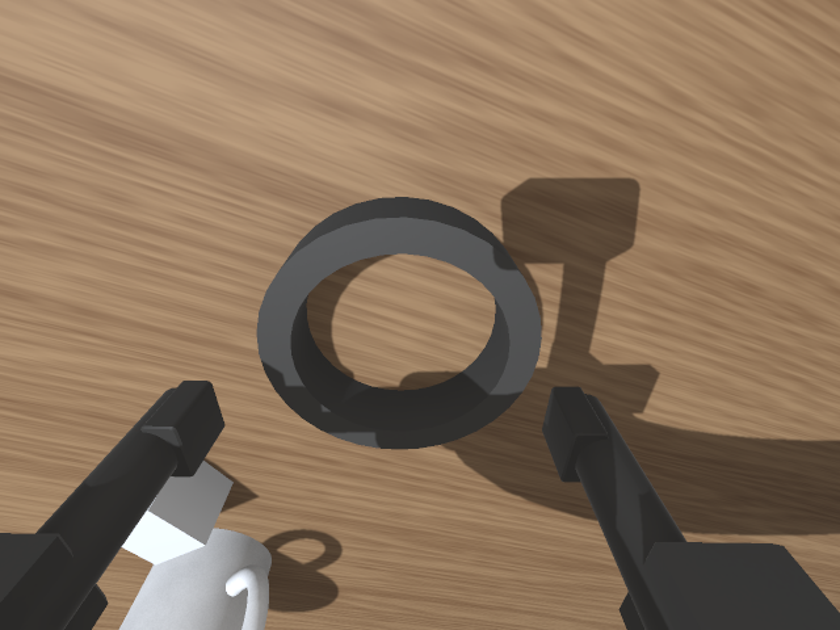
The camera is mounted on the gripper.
<question>Must the end effector translate rightward to align with the block? True or false?</question>
<answer>false</answer>
<question>In the gripper frame, how far must I translate up or down so I'm aligned with the block in centimetres? Tell me briefly.</question>
<answer>That's 8.1 cm down, gripper frame.</answer>
<question>Determine the left-right offset of point x=9, y=356 from the fingertips. I need it in centimetres. Tell me briefly.</question>
<answer>Should be 15.8 cm left.</answer>
